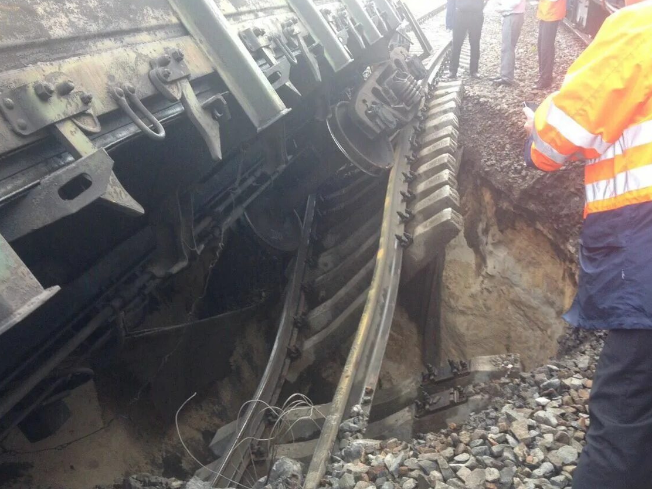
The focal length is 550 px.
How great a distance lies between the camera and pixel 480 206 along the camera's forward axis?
5.42m

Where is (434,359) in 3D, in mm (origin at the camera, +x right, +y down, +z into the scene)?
(1065, 1127, 5377)

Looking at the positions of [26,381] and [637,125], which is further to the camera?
[26,381]

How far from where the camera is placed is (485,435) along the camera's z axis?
2.43 metres

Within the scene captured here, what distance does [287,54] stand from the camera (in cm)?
291

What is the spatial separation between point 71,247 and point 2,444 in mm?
1213

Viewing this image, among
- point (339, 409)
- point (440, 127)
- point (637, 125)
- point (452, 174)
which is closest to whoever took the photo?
point (637, 125)

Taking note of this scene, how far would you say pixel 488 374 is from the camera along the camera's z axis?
10.5 feet

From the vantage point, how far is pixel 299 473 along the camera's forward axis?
2.42m

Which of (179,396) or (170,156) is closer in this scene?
(170,156)

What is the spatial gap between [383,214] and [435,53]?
5.44 meters

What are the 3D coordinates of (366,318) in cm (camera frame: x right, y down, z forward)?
(25, 46, 340)

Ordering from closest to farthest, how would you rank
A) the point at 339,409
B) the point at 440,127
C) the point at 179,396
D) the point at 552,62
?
the point at 339,409 < the point at 179,396 < the point at 440,127 < the point at 552,62

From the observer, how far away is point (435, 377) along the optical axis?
3349 mm

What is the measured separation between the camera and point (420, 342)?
5.45 m

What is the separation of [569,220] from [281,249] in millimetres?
2329

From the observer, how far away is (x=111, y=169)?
5.42 ft

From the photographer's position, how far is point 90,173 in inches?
62.4

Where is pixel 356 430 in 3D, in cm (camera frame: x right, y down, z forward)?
(15, 91, 270)

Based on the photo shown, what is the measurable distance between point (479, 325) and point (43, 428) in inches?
151

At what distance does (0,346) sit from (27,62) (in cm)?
123

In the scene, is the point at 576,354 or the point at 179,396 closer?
the point at 576,354

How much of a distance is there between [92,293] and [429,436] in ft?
5.90
